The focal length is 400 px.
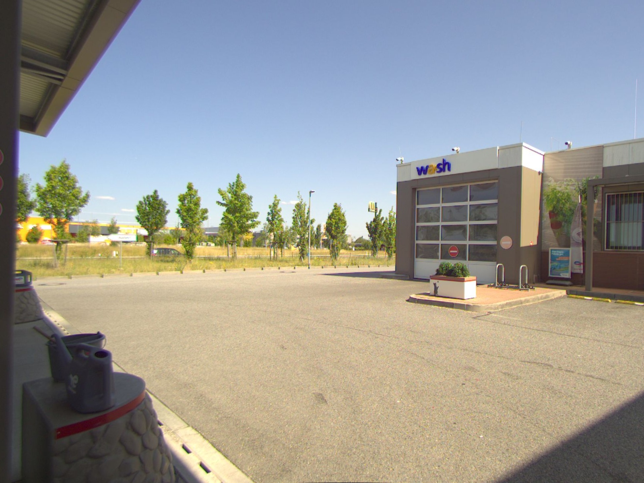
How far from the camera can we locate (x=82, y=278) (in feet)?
50.1

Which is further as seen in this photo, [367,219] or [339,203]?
[367,219]

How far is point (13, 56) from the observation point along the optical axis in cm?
178

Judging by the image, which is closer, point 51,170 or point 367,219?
point 51,170

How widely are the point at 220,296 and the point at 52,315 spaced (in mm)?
3543

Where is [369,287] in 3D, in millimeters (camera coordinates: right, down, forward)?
(1408, 1321, 11601)

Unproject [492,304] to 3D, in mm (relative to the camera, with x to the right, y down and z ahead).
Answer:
(3689, 1307, 8348)

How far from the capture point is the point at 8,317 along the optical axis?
7.38 meters

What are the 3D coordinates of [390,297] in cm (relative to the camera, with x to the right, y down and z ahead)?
(174, 138, 997)

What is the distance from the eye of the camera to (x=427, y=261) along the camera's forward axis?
15.2 metres

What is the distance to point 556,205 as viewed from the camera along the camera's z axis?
12908 mm

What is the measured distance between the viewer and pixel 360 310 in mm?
8154

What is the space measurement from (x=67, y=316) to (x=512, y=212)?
1210 centimetres

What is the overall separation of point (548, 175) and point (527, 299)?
19.2 ft

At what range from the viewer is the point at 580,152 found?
1239 cm

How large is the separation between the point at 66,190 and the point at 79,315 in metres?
15.7

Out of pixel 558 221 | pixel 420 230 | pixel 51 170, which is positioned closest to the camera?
pixel 558 221

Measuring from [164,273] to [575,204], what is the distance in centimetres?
1592

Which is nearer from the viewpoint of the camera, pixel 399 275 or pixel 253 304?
pixel 253 304

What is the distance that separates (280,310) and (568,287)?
8.49 meters

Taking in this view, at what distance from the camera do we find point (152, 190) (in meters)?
31.3

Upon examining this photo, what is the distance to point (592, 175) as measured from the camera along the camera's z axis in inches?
477

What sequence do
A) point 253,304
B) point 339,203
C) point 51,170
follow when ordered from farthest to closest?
point 339,203, point 51,170, point 253,304
